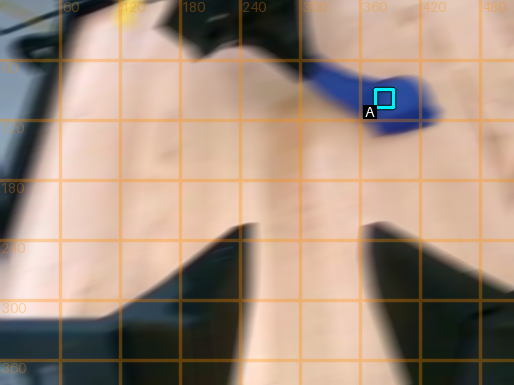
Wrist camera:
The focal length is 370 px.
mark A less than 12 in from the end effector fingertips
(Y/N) Y
